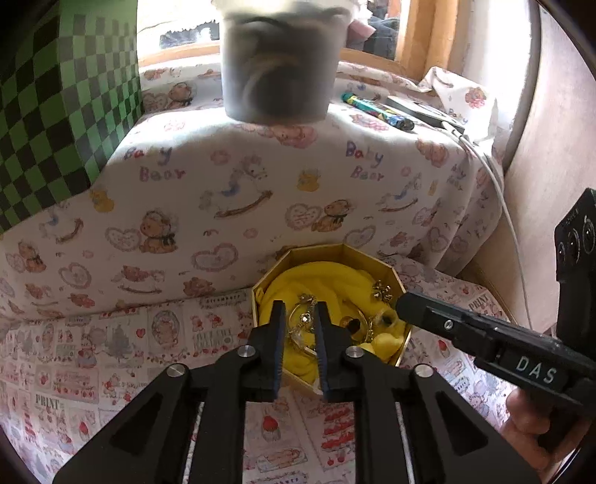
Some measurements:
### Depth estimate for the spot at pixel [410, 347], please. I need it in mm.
171 mm

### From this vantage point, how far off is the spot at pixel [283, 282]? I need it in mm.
183 mm

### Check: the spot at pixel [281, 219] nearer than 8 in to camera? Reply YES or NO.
YES

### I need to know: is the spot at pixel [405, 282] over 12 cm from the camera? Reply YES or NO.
YES

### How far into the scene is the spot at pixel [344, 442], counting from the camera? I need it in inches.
4.7 in

